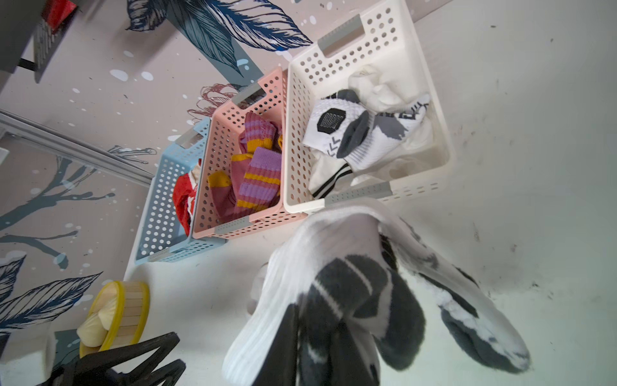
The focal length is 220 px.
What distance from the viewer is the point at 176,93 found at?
561mm

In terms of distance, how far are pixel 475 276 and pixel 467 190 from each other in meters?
0.092

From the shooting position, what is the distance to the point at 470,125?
0.288m

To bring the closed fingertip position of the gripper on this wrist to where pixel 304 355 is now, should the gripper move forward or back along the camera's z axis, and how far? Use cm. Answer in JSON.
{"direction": "back", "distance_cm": 2.4}

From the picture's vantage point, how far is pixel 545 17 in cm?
28.4

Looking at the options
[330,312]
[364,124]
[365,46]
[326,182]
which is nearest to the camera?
[330,312]

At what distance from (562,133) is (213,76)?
2.042 ft

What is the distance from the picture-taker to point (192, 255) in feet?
1.636

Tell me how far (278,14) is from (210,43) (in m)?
0.160

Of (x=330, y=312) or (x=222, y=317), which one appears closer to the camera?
(x=330, y=312)

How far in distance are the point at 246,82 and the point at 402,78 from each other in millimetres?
370

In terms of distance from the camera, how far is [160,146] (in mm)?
715

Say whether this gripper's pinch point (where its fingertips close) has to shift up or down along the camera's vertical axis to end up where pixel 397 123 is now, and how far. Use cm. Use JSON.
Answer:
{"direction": "up", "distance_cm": 12.9}

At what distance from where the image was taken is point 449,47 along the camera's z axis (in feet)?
1.121

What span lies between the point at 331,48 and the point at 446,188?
0.984 ft

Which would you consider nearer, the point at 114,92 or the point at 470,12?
the point at 470,12

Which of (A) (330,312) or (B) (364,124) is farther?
(B) (364,124)

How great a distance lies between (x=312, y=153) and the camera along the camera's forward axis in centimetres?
39.4

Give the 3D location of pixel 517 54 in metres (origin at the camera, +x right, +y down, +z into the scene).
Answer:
(0.276, -0.168, 0.287)

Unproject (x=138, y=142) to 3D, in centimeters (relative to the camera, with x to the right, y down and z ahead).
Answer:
(-55.2, -14.5, 69.9)

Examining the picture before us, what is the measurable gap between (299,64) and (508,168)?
365 millimetres

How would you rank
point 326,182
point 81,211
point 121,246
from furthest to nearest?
point 121,246 → point 81,211 → point 326,182

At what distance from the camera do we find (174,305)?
483mm

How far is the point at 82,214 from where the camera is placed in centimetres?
66.5

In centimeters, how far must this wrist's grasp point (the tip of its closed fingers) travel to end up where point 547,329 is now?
24.6

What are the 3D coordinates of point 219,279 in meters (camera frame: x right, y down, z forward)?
(-0.182, 0.166, 0.437)

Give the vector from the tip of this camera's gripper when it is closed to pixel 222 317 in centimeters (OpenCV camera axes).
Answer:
(-16.2, 16.7, 30.4)
